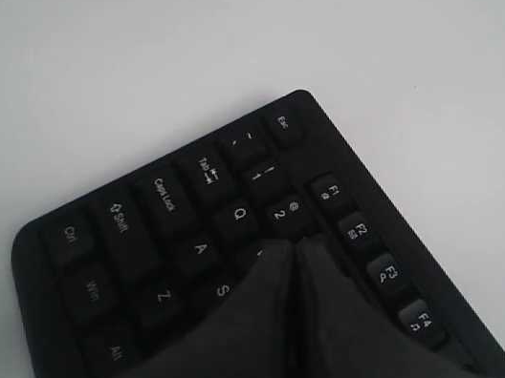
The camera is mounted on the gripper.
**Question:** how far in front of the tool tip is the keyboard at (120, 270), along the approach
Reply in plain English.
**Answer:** About 49 mm.

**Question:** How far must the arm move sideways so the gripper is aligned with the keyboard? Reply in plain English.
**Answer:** Looks like 62 mm left.

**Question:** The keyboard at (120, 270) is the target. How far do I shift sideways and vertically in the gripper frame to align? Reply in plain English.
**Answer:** Move 62 mm left and 23 mm down.

